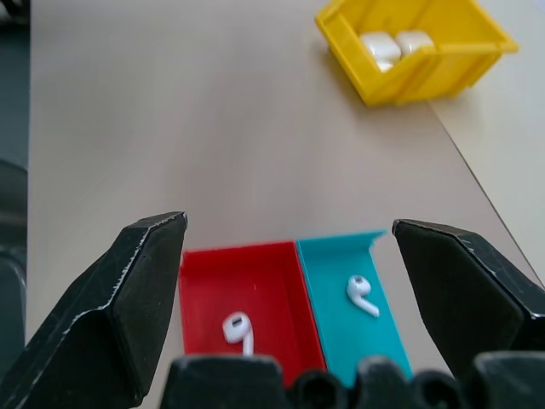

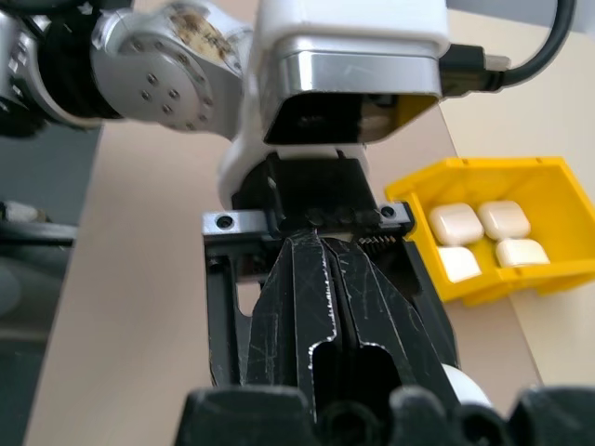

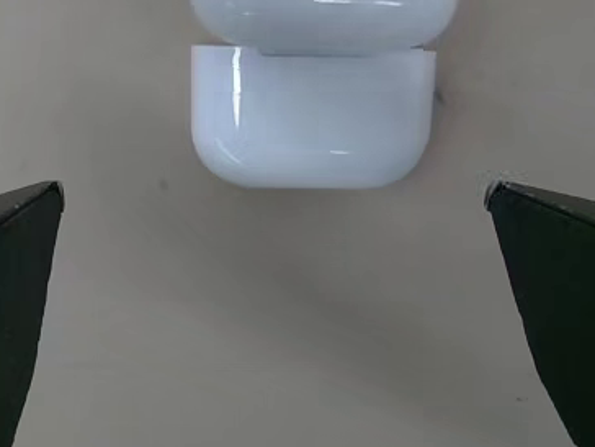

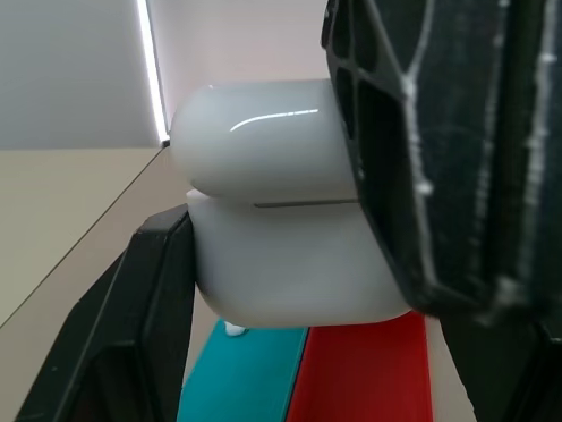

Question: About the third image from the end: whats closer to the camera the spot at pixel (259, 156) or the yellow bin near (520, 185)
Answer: the spot at pixel (259, 156)

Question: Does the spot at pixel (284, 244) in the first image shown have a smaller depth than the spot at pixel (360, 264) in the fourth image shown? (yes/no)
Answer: no

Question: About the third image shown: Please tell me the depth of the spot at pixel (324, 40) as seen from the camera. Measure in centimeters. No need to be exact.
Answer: ~12 centimetres

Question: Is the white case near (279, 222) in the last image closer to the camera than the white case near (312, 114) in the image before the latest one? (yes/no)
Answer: yes

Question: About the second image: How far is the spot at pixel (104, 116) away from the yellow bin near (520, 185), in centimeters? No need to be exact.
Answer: ~40 centimetres

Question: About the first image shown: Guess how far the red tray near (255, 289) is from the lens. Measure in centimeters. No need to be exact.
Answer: ~22 centimetres

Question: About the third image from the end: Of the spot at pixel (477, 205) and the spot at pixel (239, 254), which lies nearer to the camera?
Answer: the spot at pixel (239, 254)

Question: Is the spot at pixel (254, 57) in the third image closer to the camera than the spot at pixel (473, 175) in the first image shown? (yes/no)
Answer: yes

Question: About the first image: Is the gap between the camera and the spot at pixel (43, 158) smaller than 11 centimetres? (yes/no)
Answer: no

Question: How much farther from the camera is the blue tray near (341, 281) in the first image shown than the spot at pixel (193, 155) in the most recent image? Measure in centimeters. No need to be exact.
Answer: 17 centimetres

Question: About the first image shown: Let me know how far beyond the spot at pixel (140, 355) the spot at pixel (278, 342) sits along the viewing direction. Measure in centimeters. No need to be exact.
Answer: ~15 centimetres

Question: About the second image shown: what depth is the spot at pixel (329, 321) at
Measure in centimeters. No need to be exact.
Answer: ~6 centimetres

